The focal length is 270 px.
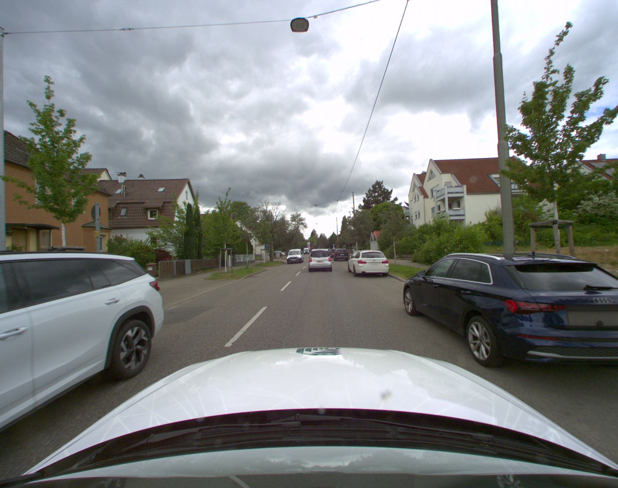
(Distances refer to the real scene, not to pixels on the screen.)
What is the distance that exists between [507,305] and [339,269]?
684 inches

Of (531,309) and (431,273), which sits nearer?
(531,309)

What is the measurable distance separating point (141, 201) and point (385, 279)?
2672 centimetres

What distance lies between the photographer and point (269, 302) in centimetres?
796

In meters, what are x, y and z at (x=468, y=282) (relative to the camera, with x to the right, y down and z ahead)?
(2.34, 0.56, 3.87)

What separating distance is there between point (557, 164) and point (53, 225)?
2549 cm

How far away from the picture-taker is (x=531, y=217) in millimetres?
24313

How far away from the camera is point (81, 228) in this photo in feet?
66.3

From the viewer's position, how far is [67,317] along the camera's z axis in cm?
265

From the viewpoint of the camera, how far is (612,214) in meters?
24.3

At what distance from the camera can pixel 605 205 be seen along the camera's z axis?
24701mm

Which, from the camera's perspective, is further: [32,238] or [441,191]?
[441,191]

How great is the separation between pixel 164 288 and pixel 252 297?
16.7 ft

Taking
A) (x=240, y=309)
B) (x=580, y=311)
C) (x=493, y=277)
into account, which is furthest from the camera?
(x=240, y=309)

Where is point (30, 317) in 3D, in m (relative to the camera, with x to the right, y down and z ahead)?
(-2.40, 0.63, 2.35)

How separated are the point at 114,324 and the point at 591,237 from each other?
32.5m

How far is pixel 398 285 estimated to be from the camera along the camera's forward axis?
436 inches

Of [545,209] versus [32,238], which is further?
[545,209]

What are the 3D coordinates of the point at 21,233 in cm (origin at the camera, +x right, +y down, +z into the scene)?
(-1692, -63, 1608)

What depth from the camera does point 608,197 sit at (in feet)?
81.8

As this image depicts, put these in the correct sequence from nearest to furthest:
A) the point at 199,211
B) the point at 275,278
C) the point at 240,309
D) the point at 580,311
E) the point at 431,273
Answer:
the point at 580,311
the point at 431,273
the point at 240,309
the point at 275,278
the point at 199,211

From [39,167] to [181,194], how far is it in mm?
25898

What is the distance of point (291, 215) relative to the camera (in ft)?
181
